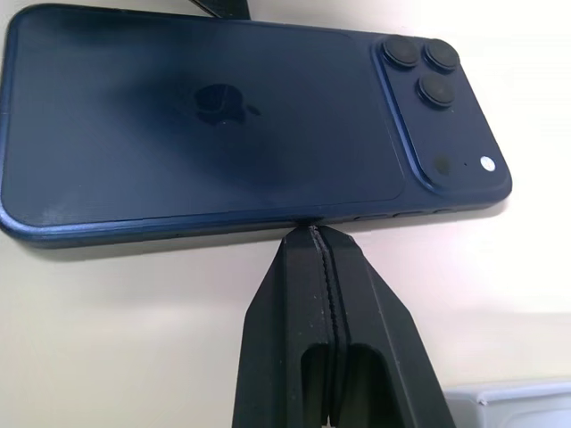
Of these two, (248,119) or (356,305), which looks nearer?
(356,305)

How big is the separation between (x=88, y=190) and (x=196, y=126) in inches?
1.26

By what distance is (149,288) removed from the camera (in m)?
0.092

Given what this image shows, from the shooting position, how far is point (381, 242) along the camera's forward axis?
0.108 metres

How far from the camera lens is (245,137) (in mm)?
98

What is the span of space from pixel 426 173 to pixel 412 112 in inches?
0.94

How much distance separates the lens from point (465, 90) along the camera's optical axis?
132 millimetres

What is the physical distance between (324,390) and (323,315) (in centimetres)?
1.3

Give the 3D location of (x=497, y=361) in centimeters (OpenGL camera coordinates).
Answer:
(6.1, -4.2, -9.9)

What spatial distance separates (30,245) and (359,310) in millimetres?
78

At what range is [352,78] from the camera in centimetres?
11.9

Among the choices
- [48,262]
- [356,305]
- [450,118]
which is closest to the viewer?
[356,305]

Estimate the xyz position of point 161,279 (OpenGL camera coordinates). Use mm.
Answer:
(-31, -17, -92)

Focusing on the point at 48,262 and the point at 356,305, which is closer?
the point at 356,305

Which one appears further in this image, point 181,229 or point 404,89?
point 404,89

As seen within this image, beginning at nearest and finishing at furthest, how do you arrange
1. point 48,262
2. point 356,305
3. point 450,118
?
point 356,305, point 48,262, point 450,118

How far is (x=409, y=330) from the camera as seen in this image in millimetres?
61

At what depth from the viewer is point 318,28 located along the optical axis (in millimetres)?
124

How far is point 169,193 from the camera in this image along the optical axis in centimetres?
8.7

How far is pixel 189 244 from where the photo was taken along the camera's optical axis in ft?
0.301

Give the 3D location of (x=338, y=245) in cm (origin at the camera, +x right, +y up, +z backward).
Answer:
(1.3, -0.7, -7.8)

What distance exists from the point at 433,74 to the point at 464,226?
0.056 meters

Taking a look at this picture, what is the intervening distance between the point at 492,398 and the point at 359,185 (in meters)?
0.060
